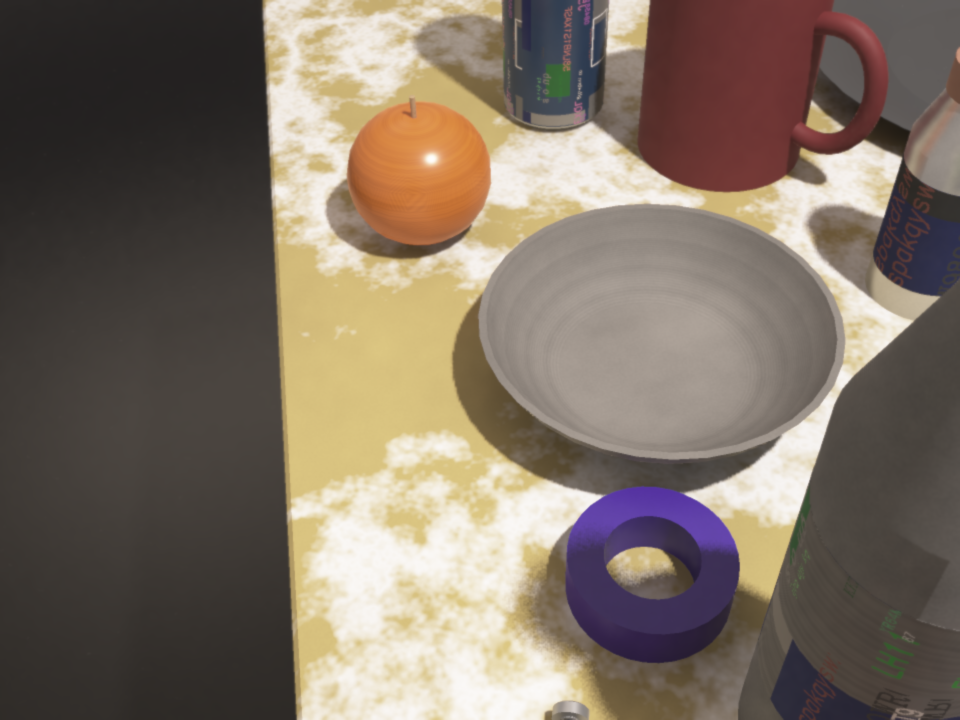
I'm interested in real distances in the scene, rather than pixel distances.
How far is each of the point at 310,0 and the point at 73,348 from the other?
1.011 meters

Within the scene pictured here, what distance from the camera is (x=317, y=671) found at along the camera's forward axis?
1.112ft

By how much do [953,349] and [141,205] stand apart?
1.698m

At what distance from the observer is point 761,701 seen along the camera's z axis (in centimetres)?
29.3

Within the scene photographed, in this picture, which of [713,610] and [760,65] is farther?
[760,65]

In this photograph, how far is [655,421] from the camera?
401mm

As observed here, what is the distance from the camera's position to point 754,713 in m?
0.301

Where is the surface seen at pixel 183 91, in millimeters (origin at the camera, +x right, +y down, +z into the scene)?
(-563, -510, 1974)

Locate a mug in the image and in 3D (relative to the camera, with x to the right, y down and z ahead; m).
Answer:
(745,89), at (0.118, -0.120, 0.461)

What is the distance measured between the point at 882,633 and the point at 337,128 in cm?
40.7

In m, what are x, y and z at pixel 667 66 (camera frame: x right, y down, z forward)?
(0.085, -0.134, 0.473)

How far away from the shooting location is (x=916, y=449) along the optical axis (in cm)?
19.9

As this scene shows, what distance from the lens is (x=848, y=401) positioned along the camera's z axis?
22.1 centimetres

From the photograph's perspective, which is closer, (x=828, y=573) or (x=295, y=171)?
(x=828, y=573)

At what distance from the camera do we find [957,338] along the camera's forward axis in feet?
0.623

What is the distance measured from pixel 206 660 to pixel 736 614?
37.00 inches

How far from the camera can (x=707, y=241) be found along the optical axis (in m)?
0.442
